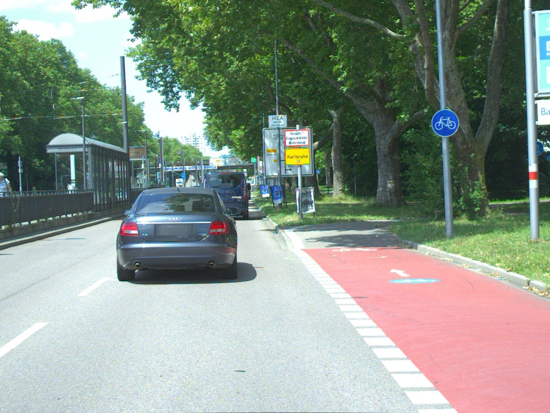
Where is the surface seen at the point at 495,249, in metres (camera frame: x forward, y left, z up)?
(21.58, -4.04, -0.79)

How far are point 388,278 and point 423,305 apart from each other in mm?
4187

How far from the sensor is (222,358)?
32.9 ft

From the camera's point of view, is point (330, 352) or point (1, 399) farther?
point (330, 352)

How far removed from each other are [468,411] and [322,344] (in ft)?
10.7

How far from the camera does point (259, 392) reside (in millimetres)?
8519

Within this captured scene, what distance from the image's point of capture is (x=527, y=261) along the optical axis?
18.8 m

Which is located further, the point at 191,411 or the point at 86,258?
the point at 86,258

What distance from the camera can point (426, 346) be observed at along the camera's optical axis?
10782 millimetres

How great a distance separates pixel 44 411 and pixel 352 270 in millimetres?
12053

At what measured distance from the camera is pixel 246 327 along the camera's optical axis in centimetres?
1222

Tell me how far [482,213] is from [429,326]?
20651 millimetres

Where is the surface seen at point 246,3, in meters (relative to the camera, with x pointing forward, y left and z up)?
(31.57, 0.75, 5.40)

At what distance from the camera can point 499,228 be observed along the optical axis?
2703 centimetres

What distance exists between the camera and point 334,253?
2444 cm

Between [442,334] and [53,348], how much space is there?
12.4 feet

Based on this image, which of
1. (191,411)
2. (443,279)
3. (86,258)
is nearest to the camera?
(191,411)

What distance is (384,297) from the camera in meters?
15.1

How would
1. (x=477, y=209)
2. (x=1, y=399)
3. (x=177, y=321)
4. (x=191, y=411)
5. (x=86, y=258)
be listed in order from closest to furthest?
(x=191, y=411) → (x=1, y=399) → (x=177, y=321) → (x=86, y=258) → (x=477, y=209)

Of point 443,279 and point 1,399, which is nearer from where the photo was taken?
point 1,399

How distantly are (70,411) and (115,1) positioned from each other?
42.6 meters

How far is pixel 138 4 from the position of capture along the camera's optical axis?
170 ft

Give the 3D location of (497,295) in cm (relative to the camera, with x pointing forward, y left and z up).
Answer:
(1520, -287, -114)
